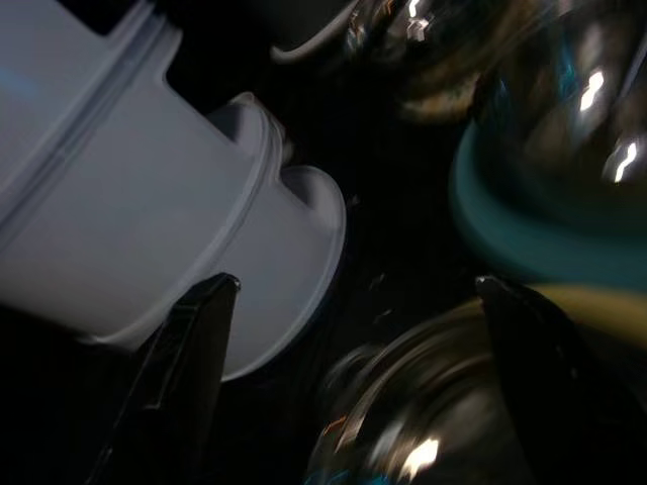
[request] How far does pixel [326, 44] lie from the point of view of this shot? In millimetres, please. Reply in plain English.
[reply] Depth: 534 mm.
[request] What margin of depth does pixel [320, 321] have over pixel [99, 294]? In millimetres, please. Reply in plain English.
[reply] By about 66 mm.
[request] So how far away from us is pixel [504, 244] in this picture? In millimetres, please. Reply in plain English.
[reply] Depth: 245 mm.
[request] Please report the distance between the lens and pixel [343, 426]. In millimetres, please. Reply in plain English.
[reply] It's roughly 220 mm from the lens.
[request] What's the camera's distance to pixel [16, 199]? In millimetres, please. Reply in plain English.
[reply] The depth is 214 mm.
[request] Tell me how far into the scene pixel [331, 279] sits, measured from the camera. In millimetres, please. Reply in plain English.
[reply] 340 mm from the camera.
